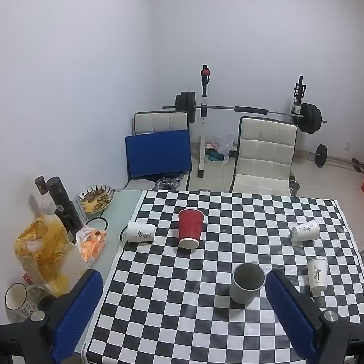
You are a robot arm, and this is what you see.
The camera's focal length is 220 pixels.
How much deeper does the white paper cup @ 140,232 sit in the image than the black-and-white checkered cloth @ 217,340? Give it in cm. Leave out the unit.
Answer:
24
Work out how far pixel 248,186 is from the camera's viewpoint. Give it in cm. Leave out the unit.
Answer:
144
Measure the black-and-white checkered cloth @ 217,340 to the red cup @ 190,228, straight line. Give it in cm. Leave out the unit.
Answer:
35
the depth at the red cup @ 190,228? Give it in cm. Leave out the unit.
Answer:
67
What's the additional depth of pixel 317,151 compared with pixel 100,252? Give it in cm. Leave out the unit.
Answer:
179
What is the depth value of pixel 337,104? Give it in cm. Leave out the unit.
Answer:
209
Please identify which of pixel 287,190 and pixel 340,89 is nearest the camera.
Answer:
pixel 287,190
